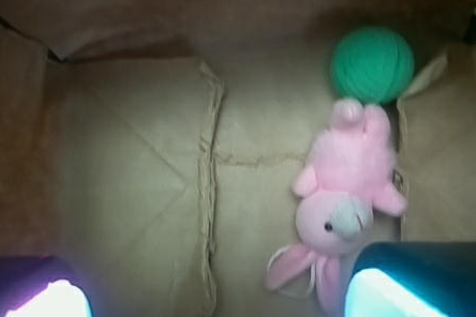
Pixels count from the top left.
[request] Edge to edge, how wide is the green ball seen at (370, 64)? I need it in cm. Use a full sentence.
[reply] The width of the green ball seen at (370, 64) is 3.9 cm.
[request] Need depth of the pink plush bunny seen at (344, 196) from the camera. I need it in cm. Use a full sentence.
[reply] Measured from the camera, the pink plush bunny seen at (344, 196) is 16.4 cm away.
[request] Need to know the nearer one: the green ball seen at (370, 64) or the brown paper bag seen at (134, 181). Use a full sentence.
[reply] Of the green ball seen at (370, 64) and the brown paper bag seen at (134, 181), nearest the camera position is the green ball.
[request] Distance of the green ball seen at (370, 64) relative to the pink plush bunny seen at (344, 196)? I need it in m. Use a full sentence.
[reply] The straight-line distance between the pink plush bunny seen at (344, 196) and the green ball seen at (370, 64) is 0.064 m.
